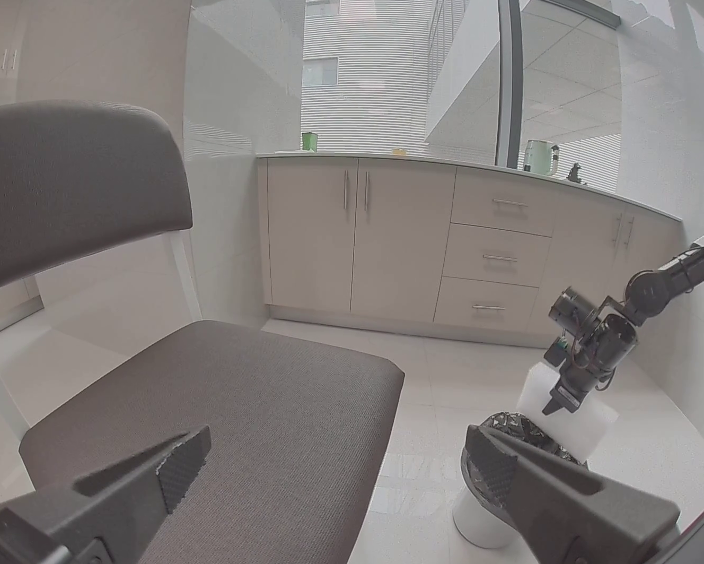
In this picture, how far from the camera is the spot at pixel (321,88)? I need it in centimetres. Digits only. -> 141.7
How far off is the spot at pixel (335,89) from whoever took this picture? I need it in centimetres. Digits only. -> 141.3
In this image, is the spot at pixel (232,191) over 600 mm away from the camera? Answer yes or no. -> yes
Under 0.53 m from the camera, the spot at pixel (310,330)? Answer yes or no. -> no
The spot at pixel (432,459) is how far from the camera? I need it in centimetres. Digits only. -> 66.8
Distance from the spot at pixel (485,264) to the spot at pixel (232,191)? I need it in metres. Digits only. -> 1.022
